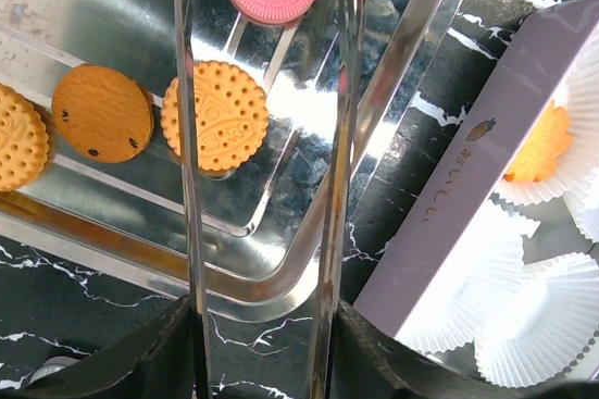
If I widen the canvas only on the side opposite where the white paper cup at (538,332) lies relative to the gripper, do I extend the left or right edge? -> Left.
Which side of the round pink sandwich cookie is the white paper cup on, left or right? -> Right.
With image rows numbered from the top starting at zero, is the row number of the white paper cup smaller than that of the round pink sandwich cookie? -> No.
